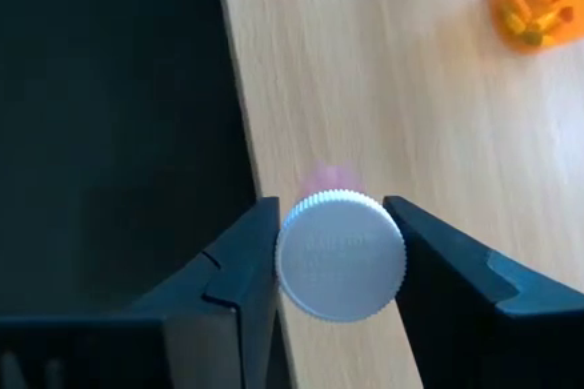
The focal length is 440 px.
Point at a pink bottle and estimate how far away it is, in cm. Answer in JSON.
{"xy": [339, 252], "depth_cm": 8.9}
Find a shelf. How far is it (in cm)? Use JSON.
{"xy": [436, 109], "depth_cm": 19.2}
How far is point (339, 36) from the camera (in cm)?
18.2
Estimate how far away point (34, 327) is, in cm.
3.3
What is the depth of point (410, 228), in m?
0.086
